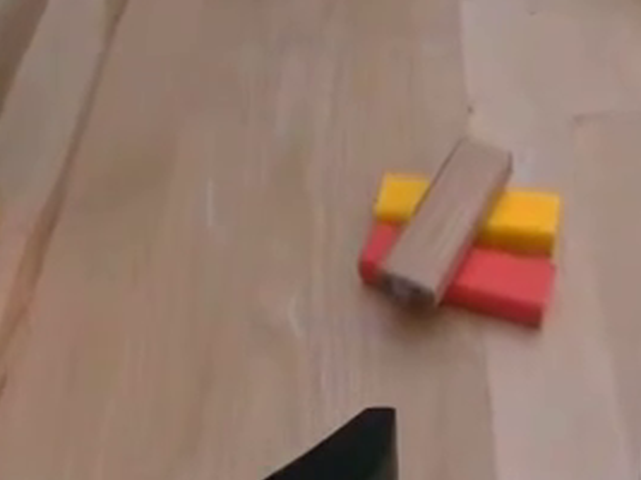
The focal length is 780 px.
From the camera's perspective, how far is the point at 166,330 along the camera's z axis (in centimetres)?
32.1

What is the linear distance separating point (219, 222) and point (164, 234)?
0.02m

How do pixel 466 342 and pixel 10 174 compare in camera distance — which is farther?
pixel 10 174

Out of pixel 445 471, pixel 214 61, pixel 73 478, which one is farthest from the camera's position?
pixel 214 61

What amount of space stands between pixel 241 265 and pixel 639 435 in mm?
175

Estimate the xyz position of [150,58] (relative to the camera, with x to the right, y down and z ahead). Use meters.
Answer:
(-0.088, -0.095, 0.436)

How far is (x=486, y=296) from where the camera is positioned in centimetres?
29.3

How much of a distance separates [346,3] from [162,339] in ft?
0.74

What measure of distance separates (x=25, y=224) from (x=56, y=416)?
0.341 feet

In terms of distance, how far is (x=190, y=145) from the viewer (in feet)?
1.27

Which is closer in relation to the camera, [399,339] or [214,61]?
[399,339]

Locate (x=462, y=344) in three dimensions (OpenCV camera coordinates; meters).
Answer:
(0.055, 0.041, 0.294)

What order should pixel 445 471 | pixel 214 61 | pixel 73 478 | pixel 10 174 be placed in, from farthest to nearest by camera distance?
pixel 214 61 > pixel 10 174 > pixel 73 478 > pixel 445 471

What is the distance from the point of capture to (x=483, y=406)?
276 mm

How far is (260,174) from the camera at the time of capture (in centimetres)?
36.9

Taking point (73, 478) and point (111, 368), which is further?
point (111, 368)

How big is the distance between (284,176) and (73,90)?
13.3 centimetres

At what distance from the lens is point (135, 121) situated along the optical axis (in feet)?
1.33

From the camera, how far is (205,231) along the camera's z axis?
0.35m

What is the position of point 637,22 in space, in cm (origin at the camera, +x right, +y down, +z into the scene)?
(16.9, -11.6, 40.3)

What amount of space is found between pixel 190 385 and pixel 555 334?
14.1 centimetres

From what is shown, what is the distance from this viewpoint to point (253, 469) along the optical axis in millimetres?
276

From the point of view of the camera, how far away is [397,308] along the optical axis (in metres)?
0.31
